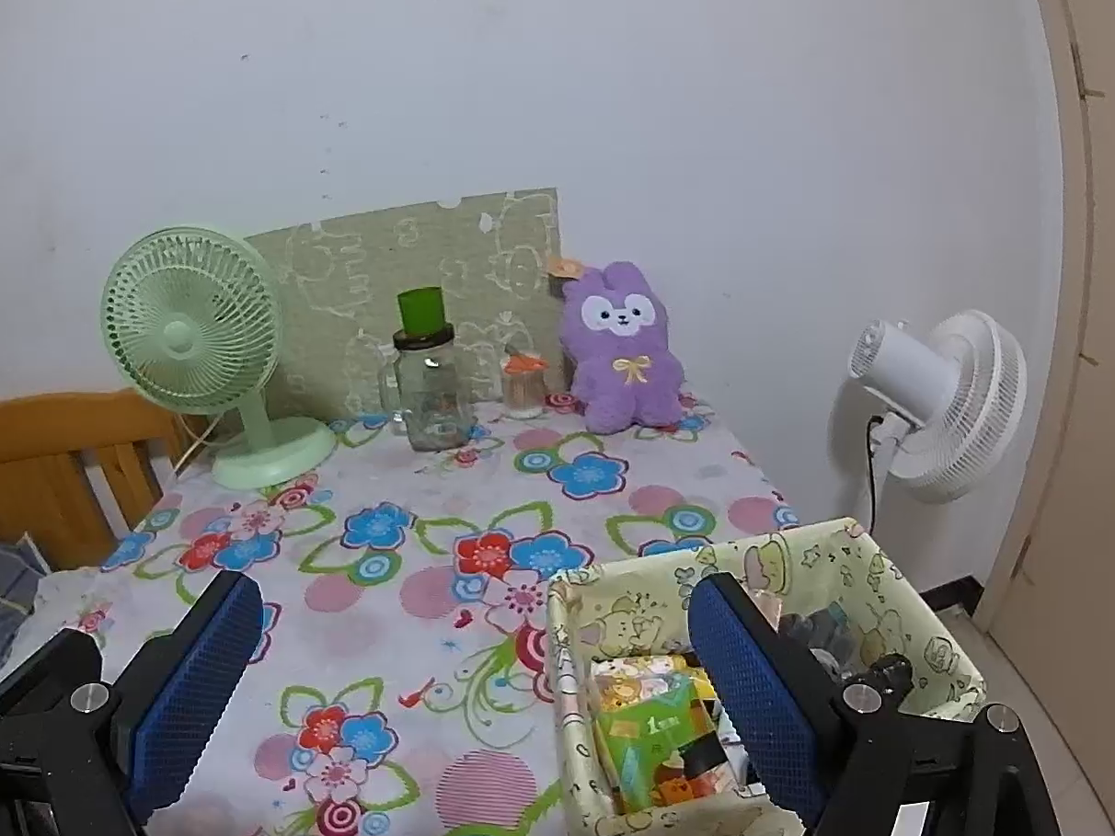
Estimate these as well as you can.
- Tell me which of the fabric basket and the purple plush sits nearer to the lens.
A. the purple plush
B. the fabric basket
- B. the fabric basket
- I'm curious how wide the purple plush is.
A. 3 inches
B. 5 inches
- B. 5 inches
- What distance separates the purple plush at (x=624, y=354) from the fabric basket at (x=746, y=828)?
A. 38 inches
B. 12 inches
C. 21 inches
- C. 21 inches
